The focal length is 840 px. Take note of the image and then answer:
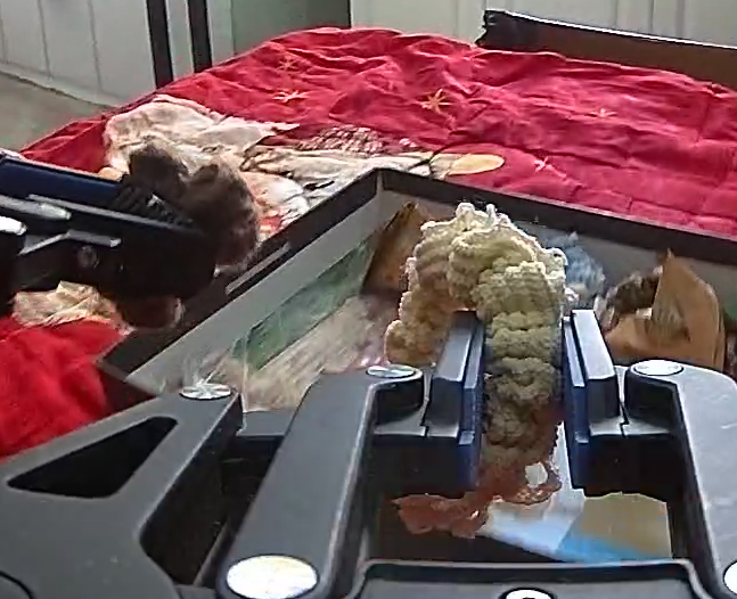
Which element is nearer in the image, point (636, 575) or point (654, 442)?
point (636, 575)

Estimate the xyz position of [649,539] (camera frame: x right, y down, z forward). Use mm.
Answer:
(95, 88, 282)

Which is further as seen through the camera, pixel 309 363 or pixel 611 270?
pixel 611 270

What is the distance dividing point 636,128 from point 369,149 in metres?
0.19

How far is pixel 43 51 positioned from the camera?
3091 millimetres

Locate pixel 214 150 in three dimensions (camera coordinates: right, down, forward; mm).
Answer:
(-114, -105, 610)

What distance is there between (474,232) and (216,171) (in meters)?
0.11

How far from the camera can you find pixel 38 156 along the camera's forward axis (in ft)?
1.97

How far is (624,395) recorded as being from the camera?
10.5 cm

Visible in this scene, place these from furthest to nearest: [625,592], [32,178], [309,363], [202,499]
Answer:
[309,363] → [32,178] → [202,499] → [625,592]

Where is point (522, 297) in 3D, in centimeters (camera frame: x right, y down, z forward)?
(2.5, 0.0, 13.9)

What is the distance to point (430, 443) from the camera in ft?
0.33

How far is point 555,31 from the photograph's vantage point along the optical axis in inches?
33.22

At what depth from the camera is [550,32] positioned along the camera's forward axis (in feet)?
2.77

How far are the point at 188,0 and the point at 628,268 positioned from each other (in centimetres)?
185.1

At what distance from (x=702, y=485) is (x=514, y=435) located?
6.3cm

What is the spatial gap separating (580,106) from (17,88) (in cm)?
311.4

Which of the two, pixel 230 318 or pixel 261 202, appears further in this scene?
pixel 261 202

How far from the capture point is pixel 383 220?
0.48 meters

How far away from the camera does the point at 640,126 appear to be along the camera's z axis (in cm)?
57.9

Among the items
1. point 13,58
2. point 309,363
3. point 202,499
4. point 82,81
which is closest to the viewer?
point 202,499

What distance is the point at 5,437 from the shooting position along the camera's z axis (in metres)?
0.36

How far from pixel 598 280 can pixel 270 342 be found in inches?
6.17
